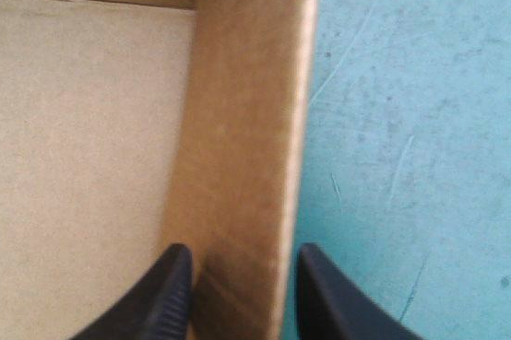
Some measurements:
TCP correction for the board at [431, 142]:
79 mm to the right, 12 mm up
TCP advance needed to reach the board at [431, 142]:
76 mm
